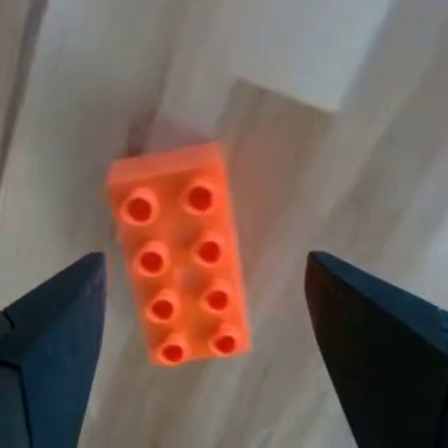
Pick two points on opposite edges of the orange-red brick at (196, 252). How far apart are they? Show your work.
True size ~ 3.0 cm
Opposite edges: (125, 264), (238, 246)
Size in pixels = sqrt((238 - 125)**2 + (264 - 246)**2) = 114 px
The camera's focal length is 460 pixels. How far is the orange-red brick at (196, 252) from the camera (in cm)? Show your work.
Depth = focal length * true size / size in pixels = 460 * 3.0 / 114 = 12.1 cm
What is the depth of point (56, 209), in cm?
14.5
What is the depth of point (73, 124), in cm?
13.6
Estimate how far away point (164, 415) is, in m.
0.178
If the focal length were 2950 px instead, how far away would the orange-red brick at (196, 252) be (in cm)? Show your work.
Depth = focal length * true size / size in pixels = 2950 * 3.0 / 114 = 77.6 cm
